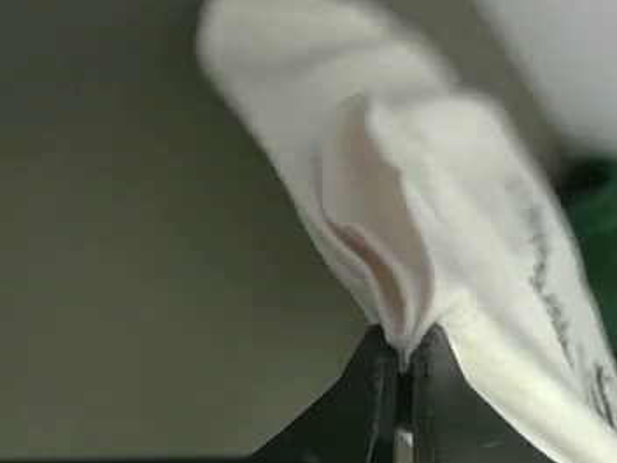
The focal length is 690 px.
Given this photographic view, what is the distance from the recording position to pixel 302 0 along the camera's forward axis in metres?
0.388

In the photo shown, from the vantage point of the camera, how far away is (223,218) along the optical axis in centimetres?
38.7

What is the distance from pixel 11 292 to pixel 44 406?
0.191 feet

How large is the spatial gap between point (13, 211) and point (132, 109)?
7.2cm

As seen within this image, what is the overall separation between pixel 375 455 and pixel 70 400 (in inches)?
11.75

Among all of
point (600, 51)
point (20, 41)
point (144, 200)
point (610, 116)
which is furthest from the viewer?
point (610, 116)

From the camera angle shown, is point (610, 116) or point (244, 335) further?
point (610, 116)

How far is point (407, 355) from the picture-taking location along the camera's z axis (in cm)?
12.2

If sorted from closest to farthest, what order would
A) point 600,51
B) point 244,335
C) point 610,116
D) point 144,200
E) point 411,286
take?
point 411,286, point 144,200, point 244,335, point 600,51, point 610,116

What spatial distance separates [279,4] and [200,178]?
0.104m

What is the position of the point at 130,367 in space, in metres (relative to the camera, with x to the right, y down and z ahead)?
(-0.090, 0.070, 0.364)

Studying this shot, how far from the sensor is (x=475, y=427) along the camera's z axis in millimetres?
87

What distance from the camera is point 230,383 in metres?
0.404

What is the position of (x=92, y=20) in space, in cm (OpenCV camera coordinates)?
(-9.8, -9.6, 33.1)

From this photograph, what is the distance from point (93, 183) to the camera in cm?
34.0

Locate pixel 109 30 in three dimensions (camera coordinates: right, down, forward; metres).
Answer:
(-0.091, -0.093, 0.336)

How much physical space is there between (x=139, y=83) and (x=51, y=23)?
0.150 ft

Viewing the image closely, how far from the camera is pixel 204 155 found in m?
0.374

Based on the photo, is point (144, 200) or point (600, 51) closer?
point (144, 200)

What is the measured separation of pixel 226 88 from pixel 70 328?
0.470 feet

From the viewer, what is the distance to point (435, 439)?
8.4 centimetres

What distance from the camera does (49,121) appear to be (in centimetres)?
32.5

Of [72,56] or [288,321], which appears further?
[288,321]
